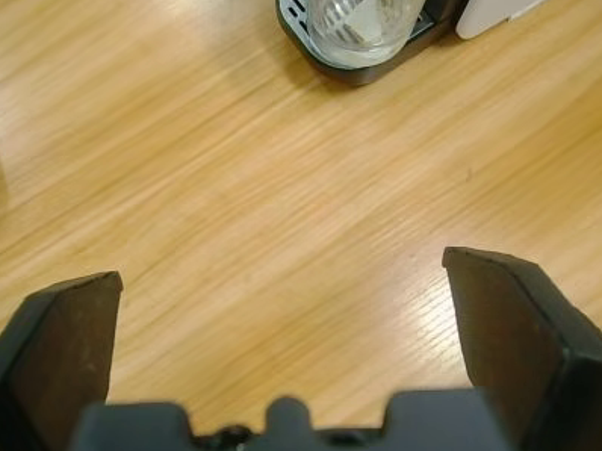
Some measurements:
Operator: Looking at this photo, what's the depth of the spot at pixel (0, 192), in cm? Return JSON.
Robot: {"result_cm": 28}
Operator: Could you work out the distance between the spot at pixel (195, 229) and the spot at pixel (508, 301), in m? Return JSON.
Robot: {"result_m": 0.22}
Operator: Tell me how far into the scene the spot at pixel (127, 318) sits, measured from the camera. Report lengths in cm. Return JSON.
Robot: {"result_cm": 26}
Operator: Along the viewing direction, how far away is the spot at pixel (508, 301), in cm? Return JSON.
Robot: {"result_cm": 9}
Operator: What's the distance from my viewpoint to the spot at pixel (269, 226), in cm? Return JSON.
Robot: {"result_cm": 28}
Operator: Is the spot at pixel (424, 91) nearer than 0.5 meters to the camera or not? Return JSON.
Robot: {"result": true}
